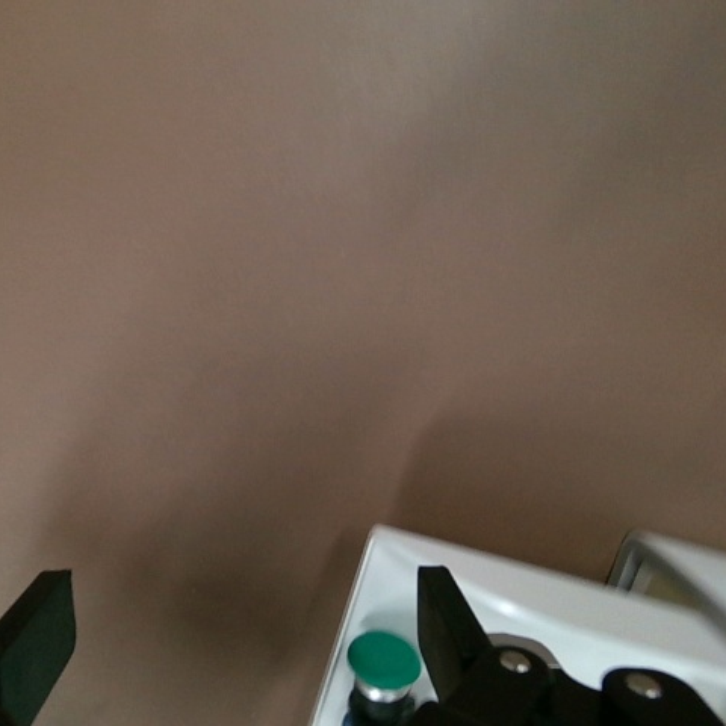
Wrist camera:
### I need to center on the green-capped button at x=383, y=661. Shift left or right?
right

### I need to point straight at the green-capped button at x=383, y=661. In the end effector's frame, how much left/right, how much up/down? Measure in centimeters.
right: 6.3 centimeters / down: 10.8 centimeters

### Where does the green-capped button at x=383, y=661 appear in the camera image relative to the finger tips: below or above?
below

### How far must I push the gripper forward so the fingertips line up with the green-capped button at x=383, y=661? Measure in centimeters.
12.4 centimeters

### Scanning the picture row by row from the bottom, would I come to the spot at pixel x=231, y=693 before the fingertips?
yes

